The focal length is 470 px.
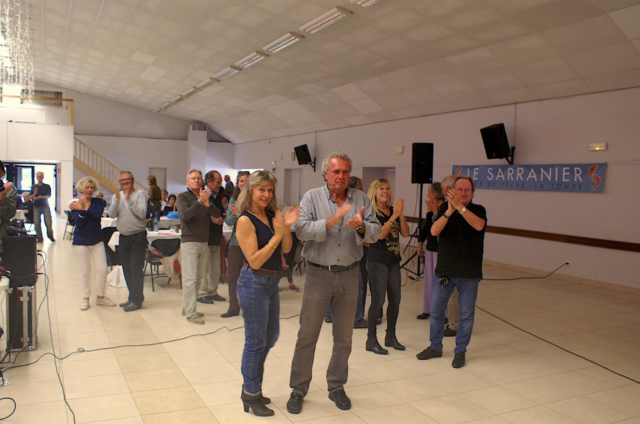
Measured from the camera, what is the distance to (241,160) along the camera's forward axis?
20.3 meters

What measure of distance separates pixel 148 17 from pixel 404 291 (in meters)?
7.09

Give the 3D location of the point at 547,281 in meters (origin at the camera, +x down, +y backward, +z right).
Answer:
(1.16, -7.84, 3.79)

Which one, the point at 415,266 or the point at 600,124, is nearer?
the point at 600,124

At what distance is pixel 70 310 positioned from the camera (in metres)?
5.22

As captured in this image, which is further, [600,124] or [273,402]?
[600,124]

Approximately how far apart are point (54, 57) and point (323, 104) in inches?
326

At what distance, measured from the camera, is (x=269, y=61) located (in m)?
10.6

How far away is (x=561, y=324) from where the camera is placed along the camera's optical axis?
5.33 metres

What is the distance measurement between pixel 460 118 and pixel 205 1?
5.46 meters

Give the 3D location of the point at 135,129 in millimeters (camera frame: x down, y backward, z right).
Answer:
(-3471, -19825, -7742)

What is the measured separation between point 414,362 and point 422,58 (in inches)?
242

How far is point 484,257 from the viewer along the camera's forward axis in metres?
9.50

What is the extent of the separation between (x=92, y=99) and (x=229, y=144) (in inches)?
225

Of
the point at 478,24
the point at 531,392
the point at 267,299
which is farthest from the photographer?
the point at 478,24

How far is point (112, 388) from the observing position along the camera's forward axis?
10.7ft

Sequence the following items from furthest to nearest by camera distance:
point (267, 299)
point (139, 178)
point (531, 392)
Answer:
1. point (139, 178)
2. point (531, 392)
3. point (267, 299)

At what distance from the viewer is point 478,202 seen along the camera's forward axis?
9586 millimetres

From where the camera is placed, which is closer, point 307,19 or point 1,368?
point 1,368

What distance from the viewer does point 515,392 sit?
3438mm

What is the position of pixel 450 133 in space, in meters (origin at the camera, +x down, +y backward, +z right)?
(-1.68, -10.09, 2.79)

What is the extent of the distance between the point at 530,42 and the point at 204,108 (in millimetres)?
12788

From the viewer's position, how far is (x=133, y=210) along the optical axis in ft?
17.2
